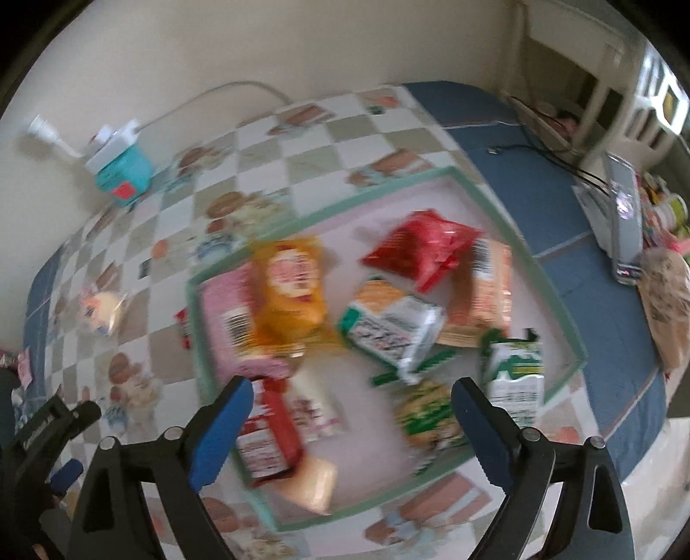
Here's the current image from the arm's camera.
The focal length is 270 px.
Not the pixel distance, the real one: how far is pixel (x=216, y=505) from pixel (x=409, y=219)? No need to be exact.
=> 31cm
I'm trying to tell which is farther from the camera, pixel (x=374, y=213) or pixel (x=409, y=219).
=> Pixel (x=374, y=213)
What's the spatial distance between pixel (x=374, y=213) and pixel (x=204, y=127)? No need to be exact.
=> 36cm
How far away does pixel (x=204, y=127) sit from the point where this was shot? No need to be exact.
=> 33cm
